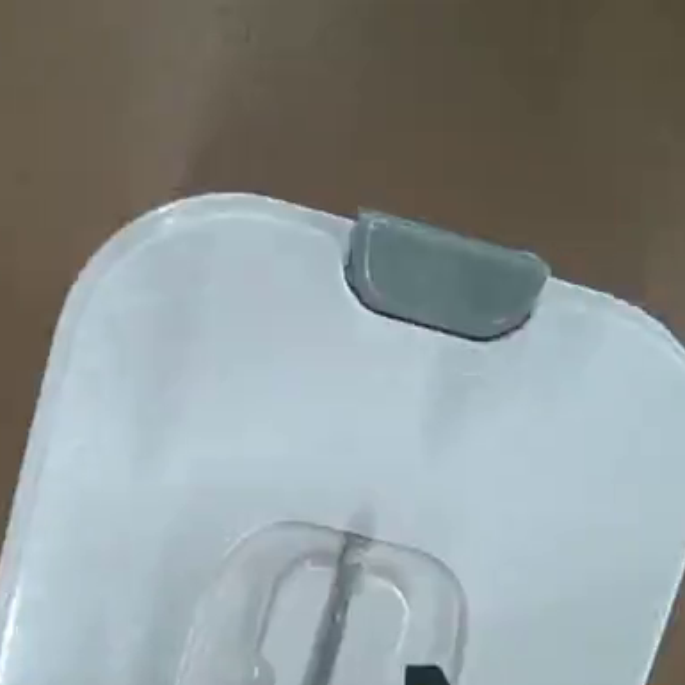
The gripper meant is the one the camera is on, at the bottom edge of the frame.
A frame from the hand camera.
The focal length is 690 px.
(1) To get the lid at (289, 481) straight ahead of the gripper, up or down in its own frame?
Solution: up
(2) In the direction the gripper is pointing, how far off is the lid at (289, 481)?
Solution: 8.5 centimeters
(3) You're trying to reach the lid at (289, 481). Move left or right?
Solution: right
